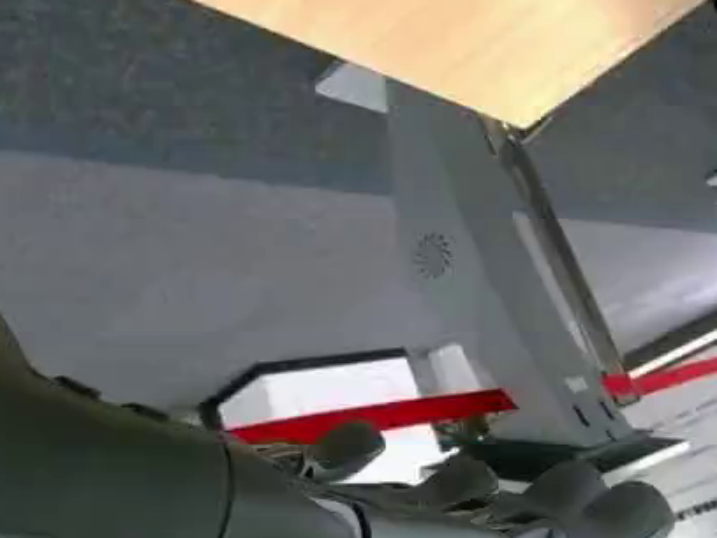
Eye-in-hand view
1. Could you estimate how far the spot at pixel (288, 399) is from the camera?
~139.1 inches
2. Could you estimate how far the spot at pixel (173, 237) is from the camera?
~86.1 inches
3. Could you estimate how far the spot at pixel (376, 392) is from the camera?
~153.6 inches
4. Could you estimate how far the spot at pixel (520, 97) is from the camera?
~22.6 inches
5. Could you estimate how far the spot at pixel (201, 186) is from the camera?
~78.9 inches
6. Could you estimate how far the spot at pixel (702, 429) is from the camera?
~257.8 inches
